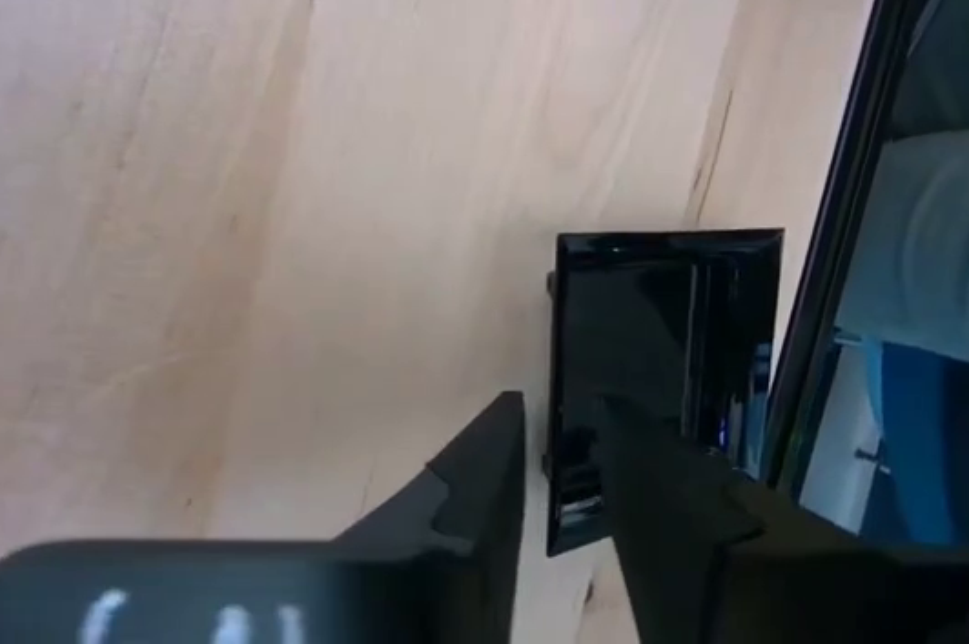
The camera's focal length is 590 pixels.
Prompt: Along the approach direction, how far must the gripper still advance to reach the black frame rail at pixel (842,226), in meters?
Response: 0.071 m.

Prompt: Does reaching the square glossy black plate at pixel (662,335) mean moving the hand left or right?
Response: Right.

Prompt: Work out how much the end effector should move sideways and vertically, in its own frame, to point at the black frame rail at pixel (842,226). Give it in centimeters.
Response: Right: 8.3 cm, up: 2.4 cm.

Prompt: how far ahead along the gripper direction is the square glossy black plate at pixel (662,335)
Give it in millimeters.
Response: 11 mm.

